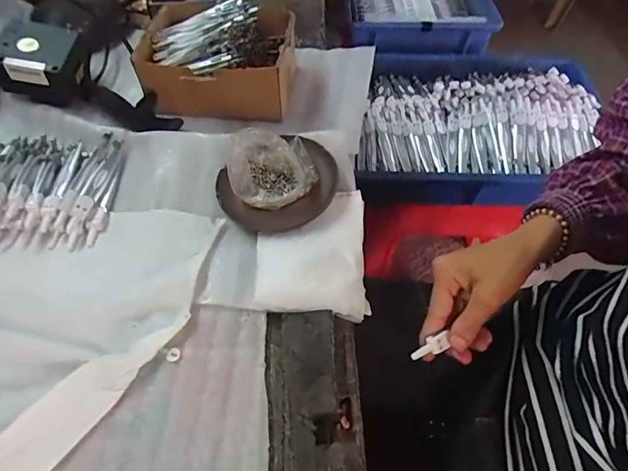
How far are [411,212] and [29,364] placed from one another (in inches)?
20.02

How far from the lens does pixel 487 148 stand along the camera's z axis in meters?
0.627

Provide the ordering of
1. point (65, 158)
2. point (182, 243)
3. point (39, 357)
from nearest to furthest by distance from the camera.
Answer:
1. point (39, 357)
2. point (182, 243)
3. point (65, 158)

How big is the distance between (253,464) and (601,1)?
1.945m

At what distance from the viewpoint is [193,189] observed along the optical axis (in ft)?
1.422

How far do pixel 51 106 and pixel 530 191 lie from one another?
0.597 metres

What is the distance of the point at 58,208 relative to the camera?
412 mm

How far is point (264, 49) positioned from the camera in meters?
0.533

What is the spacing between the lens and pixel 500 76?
73.2 centimetres

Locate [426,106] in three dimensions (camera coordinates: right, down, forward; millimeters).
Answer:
(169, -194, 669)

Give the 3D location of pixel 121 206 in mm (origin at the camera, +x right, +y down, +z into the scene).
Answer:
(-183, -27, 428)

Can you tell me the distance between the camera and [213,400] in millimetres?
332

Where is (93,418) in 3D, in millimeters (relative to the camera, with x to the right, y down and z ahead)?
(-156, 129, 319)

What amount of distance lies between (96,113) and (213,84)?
0.448ft

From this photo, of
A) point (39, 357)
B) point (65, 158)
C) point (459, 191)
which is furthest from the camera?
point (459, 191)

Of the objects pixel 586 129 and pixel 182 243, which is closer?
pixel 182 243

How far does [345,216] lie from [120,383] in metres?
0.230

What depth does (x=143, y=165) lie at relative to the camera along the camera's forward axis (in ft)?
1.467

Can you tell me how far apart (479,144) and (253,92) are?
1.100ft

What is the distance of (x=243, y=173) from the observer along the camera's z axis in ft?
1.405

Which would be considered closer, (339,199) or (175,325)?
(175,325)

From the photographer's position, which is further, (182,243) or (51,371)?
(182,243)

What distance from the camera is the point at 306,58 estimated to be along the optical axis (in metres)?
0.566
